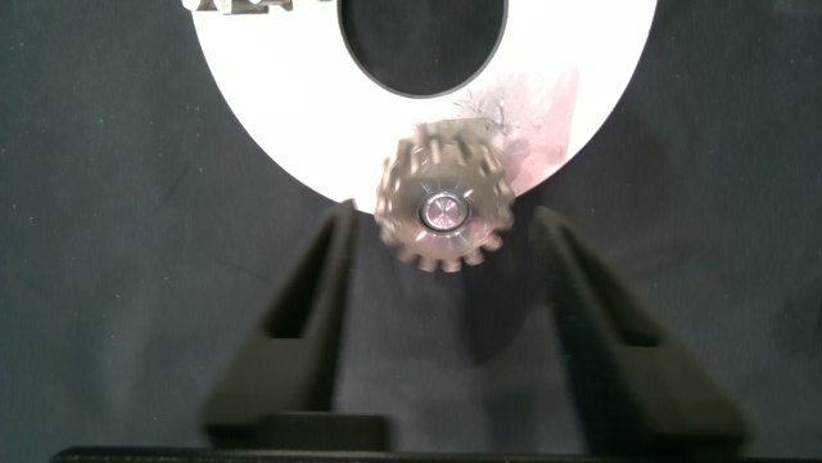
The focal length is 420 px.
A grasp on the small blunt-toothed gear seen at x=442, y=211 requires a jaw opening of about 4.0 cm.
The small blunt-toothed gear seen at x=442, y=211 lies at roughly 11.9 cm from the camera.
